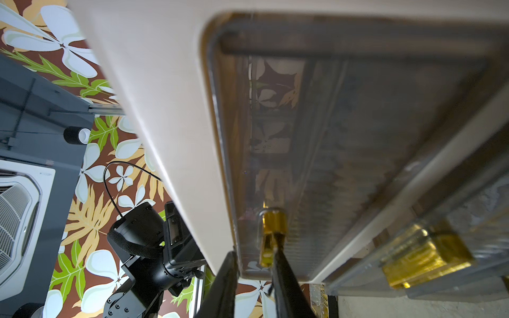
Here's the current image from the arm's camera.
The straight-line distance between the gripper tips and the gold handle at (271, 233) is 2 centimetres.
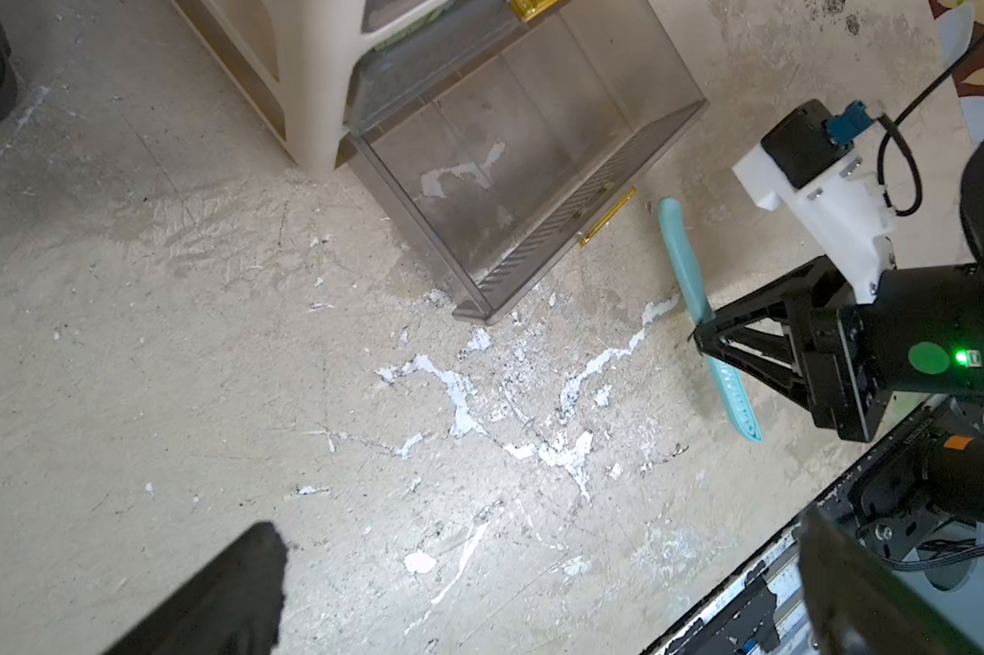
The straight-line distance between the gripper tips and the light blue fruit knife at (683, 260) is 27 centimetres.
